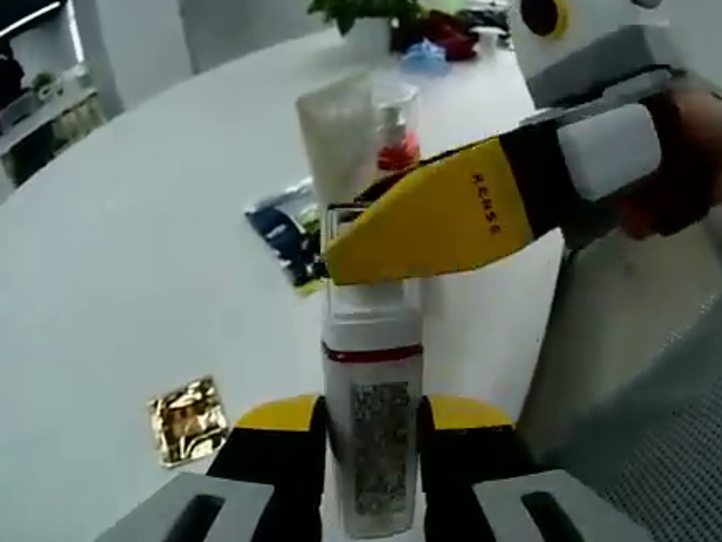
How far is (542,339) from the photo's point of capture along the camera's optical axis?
253 millimetres

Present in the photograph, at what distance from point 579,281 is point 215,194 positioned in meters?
0.43

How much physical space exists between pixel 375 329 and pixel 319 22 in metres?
2.77

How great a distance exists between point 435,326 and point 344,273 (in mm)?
207

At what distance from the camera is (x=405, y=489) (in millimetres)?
99

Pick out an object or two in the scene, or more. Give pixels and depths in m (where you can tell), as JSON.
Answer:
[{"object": "tall frosted white tube", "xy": [336, 152], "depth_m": 0.162}, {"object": "round white tabletop", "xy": [113, 286], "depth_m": 0.325}, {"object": "dark printed sachet", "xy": [288, 245], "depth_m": 0.343}, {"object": "small gold foil packet", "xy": [189, 417], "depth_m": 0.228}, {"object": "thin red band", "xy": [374, 354]}]

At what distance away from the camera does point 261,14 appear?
7.196 feet

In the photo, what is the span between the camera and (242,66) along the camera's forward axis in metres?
0.98

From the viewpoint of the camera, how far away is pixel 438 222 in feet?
0.25

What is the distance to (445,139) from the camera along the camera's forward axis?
1.592 ft

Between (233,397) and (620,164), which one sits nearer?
(620,164)

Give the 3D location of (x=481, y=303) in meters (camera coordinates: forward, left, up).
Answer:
(0.283, -0.102, -0.028)

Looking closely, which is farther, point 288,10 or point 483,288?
point 288,10

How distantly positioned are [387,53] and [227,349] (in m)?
0.96

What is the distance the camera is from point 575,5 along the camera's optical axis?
0.09 meters

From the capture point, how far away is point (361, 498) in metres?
0.10

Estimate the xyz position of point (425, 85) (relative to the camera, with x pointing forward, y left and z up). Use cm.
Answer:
(67.0, -13.9, 39.7)

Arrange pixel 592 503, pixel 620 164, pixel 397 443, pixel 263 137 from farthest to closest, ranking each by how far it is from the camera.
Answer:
pixel 263 137, pixel 397 443, pixel 620 164, pixel 592 503
